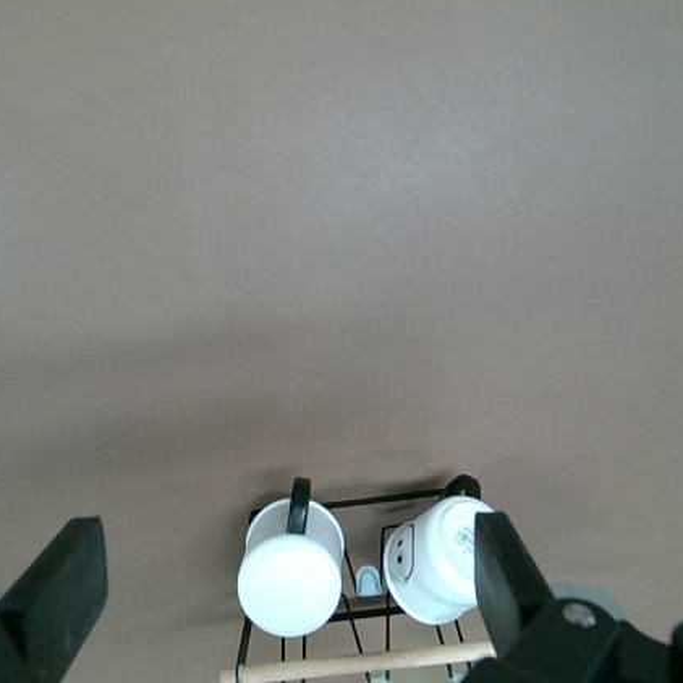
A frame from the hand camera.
From one end to the other, the mug at x=290, y=581 is roughly 12.3 cm.
The physical width of the mug at x=290, y=581 comes out to 8.3 cm.
